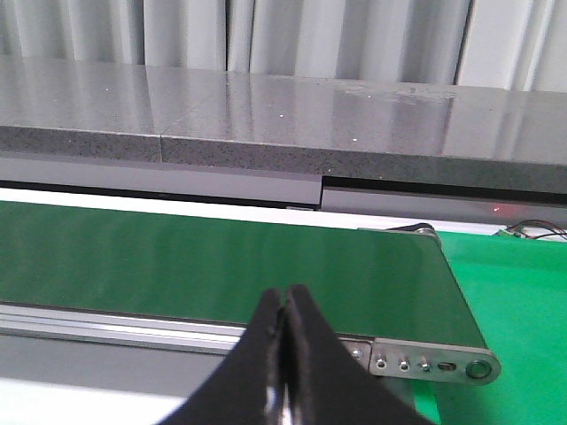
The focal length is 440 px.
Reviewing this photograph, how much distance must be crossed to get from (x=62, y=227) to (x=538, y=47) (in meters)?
1.120

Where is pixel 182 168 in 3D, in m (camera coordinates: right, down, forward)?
(-0.138, -0.047, 0.611)

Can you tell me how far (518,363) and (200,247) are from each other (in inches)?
11.16

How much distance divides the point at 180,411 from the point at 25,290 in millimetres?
304

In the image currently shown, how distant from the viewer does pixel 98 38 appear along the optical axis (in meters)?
1.192

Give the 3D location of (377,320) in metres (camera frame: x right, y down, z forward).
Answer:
(0.067, 0.082, 0.303)

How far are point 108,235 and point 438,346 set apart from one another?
0.285 m

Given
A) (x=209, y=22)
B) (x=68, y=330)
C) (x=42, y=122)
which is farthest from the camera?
(x=209, y=22)

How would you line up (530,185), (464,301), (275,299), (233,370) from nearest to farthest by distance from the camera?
1. (233,370)
2. (275,299)
3. (464,301)
4. (530,185)

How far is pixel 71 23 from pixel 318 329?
1.302 metres

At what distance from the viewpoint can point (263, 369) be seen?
75 mm

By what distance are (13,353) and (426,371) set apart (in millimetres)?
316

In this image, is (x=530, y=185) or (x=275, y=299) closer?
(x=275, y=299)

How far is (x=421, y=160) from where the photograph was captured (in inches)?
22.40

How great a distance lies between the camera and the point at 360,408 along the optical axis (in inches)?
2.49

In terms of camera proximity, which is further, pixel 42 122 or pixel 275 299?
pixel 42 122

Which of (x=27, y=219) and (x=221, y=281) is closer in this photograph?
(x=221, y=281)

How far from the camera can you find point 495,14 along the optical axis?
3.484 ft

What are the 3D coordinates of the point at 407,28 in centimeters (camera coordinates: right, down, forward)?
(32.4, -44.2, 111.9)

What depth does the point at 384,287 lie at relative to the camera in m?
0.341

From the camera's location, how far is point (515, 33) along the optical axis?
1.067 meters

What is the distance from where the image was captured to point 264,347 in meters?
0.082

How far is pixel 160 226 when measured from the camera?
414mm
